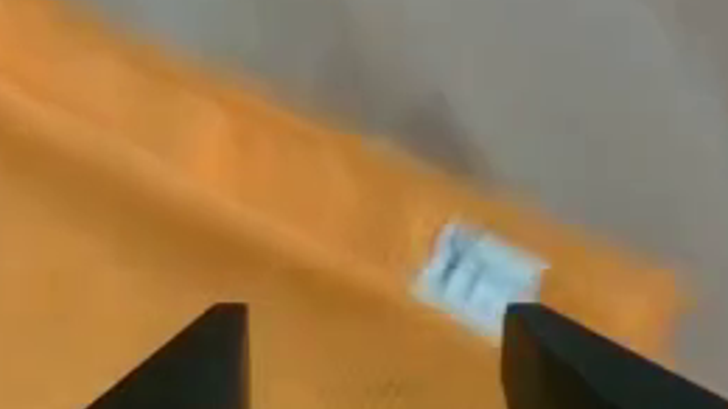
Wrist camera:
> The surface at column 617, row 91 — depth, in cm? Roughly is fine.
18cm.
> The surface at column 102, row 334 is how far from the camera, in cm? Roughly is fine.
19cm.
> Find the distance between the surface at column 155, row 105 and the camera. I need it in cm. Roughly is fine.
19cm.
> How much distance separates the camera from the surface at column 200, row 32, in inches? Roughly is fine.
8in.
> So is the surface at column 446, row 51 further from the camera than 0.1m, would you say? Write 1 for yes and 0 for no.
1
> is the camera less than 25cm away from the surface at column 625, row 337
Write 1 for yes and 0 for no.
1
